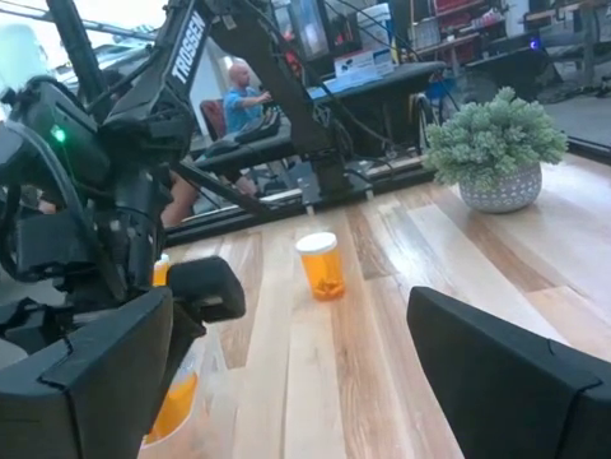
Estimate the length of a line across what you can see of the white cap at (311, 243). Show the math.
Real size ≈ 4.5 cm
Edge pixels: (297, 243), (336, 243)
Apparent size = 336 - 297 = 39 px
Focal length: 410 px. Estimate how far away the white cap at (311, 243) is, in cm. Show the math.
Depth = focal length * real size / apparent size = 410 * 4.5 / 39 = 47.3 cm
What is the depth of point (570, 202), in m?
0.499
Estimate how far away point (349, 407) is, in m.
0.316
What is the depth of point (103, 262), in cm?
25.8
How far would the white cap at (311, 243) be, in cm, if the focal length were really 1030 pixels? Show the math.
Depth = focal length * real size / apparent size = 1030 * 4.5 / 39 = 118.8 cm
